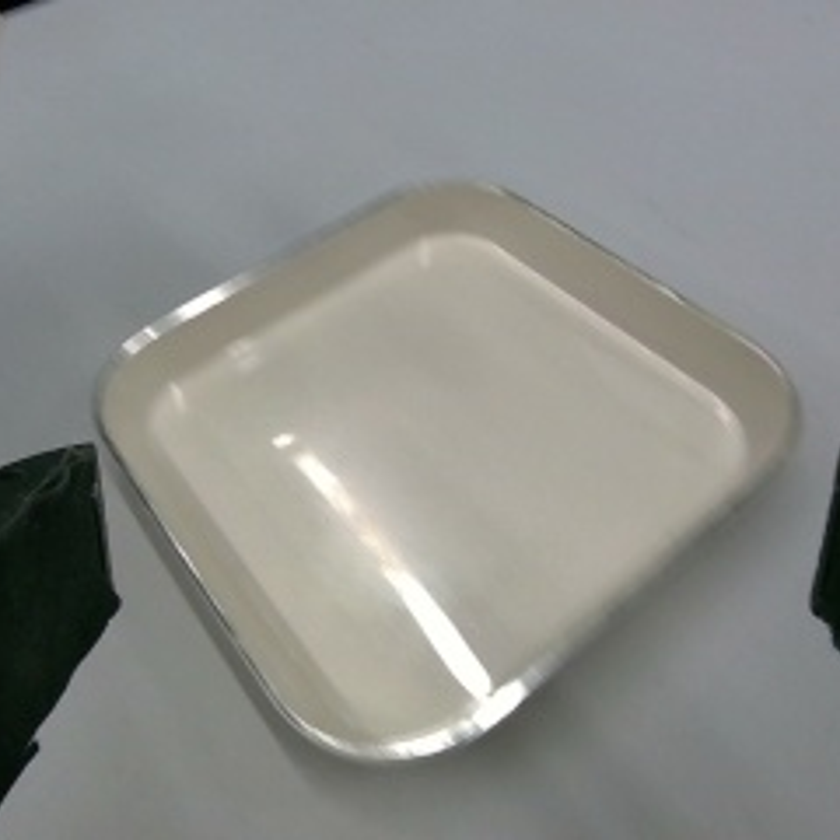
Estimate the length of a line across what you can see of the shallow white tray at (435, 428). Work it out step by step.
Real size ≈ 15.0 cm
Edges: (222, 618), (608, 257)
Size in pixels = √((608 − 222)² + (618 − 257)²) = 529 px
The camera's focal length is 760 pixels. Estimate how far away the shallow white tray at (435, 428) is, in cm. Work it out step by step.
Depth = focal length × real size / size in pixels = 760 × 15.0 / 529 = 21.6 cm
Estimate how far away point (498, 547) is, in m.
0.19
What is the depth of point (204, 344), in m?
0.24
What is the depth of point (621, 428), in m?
0.21
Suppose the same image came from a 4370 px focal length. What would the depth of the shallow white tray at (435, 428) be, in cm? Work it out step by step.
Depth = focal length × real size / size in pixels = 4370 × 15.0 / 529 = 123.9 cm
